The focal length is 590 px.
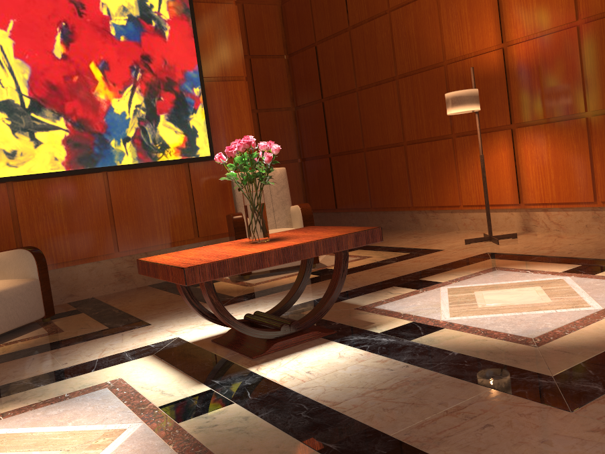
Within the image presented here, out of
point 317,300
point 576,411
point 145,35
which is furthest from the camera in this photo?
point 145,35

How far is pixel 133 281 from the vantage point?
570 cm

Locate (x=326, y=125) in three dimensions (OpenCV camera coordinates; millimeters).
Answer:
(345, -1468, 8563)

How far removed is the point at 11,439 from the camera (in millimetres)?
2390

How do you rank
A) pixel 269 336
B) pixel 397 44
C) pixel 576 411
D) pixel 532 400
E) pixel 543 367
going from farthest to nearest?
pixel 397 44 → pixel 269 336 → pixel 543 367 → pixel 532 400 → pixel 576 411

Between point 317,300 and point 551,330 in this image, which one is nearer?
point 551,330

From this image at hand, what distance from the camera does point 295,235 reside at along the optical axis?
3.43 m

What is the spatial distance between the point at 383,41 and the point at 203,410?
582 cm

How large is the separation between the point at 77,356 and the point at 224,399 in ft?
4.61

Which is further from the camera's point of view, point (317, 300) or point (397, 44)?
point (397, 44)

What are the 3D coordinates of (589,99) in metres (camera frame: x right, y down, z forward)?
(2.51, -1.11, 5.12)

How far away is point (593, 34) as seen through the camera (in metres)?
4.98

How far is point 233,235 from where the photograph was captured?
17.8 ft

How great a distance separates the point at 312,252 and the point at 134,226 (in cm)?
308

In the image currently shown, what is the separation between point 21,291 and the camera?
4364 millimetres

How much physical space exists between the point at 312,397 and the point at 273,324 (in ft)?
2.78

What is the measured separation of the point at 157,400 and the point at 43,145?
11.1 ft

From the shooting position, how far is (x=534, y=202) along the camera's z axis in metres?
5.76

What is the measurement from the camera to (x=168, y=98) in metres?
5.75

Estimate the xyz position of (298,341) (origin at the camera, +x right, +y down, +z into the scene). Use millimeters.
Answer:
(-22, 600, 3132)

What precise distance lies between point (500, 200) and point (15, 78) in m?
4.71

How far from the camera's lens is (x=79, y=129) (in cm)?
532

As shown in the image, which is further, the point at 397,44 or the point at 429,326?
the point at 397,44
